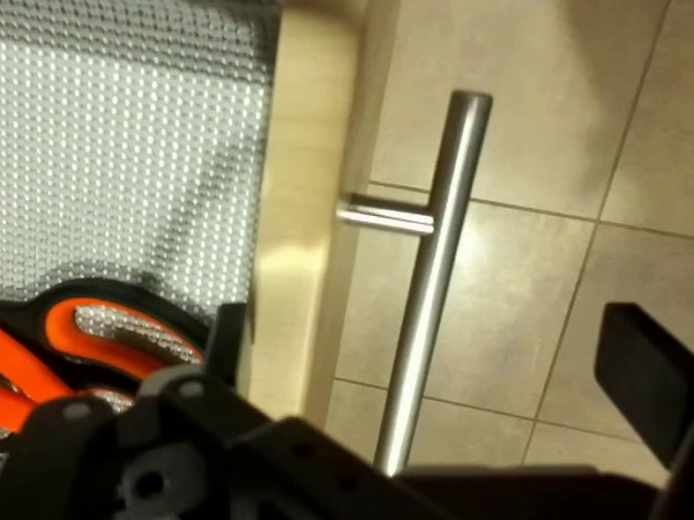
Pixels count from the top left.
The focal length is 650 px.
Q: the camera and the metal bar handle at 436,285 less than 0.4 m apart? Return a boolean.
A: true
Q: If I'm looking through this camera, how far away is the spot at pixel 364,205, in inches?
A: The spot at pixel 364,205 sits about 7.5 in away.
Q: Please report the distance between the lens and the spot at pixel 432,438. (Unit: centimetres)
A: It's about 111.1 cm away.
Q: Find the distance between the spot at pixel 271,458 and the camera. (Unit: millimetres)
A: I'd say 88 mm.
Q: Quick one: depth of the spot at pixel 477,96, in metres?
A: Roughly 0.178 m.
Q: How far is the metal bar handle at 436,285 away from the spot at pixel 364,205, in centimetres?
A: About 3.4 cm apart.
